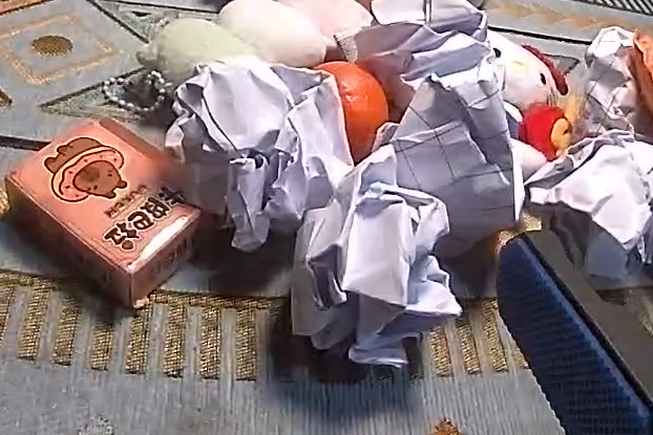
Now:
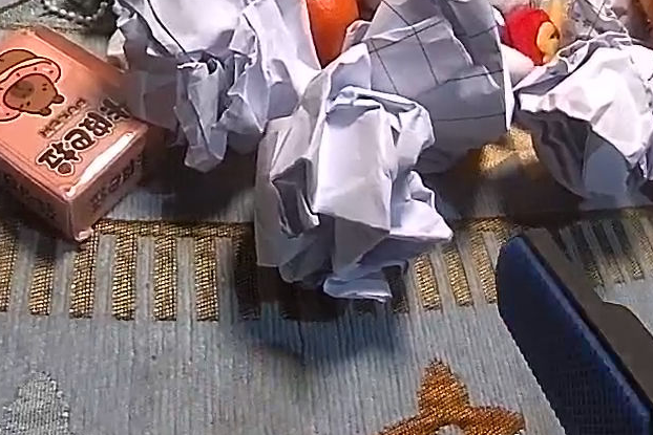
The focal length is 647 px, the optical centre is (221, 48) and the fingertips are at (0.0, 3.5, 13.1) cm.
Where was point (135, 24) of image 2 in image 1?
[193, 124]
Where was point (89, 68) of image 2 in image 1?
[149, 158]
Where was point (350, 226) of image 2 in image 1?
[373, 303]
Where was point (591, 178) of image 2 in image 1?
[593, 262]
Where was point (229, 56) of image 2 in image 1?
[274, 153]
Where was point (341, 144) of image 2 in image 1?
[368, 232]
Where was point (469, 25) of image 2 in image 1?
[484, 129]
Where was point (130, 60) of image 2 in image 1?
[187, 154]
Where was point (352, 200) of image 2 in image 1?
[375, 280]
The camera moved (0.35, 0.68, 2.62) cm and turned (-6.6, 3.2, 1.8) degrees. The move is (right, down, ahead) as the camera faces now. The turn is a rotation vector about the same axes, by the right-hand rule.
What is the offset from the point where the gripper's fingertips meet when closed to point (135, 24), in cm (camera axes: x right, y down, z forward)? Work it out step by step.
Match in image 1: (193, 124)
Lens distortion: small
With the camera's turn undone = (193, 124) rotated by (6.6, -3.2, -1.8) degrees = (158, 51)
Parallax in y = 51 - 24 = 27 px
Pixels from centre = 51 - 48 = 3 px
Depth = (focal length * move down - pixels from centre * move ahead) / parallax = (647 * 0.68 - 3 * 2.62) / 27 = (439.96 - 7.86) / 27 = 432.1 / 27 = 16.0 cm
Right of the camera = (x - centre x) * depth / focal length = (135 - 221) * 16.0 / 647 = -2.1 cm
Down from the camera = (y - centre y) * depth / focal length = (24 - 48) * 16.0 / 647 = -0.6 cm
From the fingertips = (right, down, depth) - fingertips = (-2.1, -0.6, 16.0) - (0.0, 3.5, 13.1) = (-2.1, -4.1, 2.9) cm
Between the fingers? no
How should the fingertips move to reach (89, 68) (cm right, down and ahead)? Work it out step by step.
Match in image 1: (149, 158)
Lens distortion: small
With the camera's turn undone = (149, 158) rotated by (6.6, -3.2, -1.8) degrees = (116, 86)
Parallax in x = 116 - 89 = 27 px
Pixels from centre = 116 - 221 = -105 px
Depth = (focal length * move right - pixels from centre * move ahead) / parallax = (647 * 0.35 - (-105) * 2.62) / 27 = (226.45 - (-275.1)) / 27 = 501.55 / 27 = 18.6 cm
Right of the camera = (x - centre x) * depth / focal length = (89 - 221) * 18.6 / 647 = -3.8 cm
Down from the camera = (y - centre y) * depth / focal length = (68 - 48) * 18.6 / 647 = 0.6 cm
From the fingertips = (right, down, depth) - fingertips = (-3.8, 0.6, 18.6) - (0.0, 3.5, 13.1) = (-3.8, -2.9, 5.5) cm
Between the fingers? no
